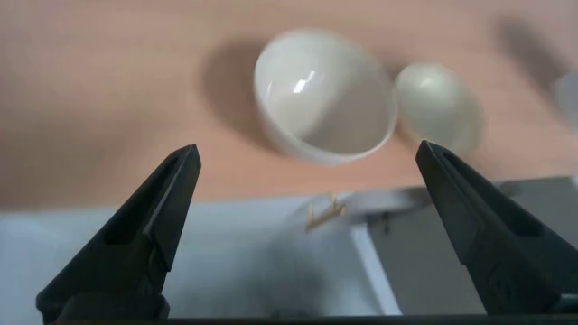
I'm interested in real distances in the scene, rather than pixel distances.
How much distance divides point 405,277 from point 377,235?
0.156m

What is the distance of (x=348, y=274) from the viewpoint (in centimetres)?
108.0

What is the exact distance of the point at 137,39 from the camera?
300 mm

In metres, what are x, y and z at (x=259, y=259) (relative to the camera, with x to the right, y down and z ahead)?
(-0.092, 0.313, 0.989)

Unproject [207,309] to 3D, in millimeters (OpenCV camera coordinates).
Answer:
(-244, 437, 893)

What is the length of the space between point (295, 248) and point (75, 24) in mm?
905

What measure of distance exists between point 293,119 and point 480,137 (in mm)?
272

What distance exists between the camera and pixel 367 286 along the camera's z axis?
109.1 centimetres

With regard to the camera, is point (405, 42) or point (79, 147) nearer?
point (79, 147)

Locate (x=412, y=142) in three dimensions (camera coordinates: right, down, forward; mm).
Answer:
(161, -32, 373)

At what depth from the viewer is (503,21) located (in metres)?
0.674

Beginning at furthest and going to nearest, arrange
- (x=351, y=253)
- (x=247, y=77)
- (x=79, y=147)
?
(x=351, y=253) → (x=247, y=77) → (x=79, y=147)

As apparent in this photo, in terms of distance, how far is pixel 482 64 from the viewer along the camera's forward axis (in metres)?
0.536

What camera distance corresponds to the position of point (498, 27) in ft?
2.115

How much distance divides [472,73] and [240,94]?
43.4cm

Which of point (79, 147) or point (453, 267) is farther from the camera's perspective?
point (453, 267)

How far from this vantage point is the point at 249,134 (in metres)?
0.296

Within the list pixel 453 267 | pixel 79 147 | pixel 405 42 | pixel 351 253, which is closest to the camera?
pixel 79 147

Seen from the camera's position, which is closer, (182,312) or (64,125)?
(64,125)

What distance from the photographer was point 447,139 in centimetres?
39.7

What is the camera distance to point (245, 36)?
13.96 inches

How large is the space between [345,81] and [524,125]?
0.381 m

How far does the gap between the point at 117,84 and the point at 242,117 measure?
119 mm
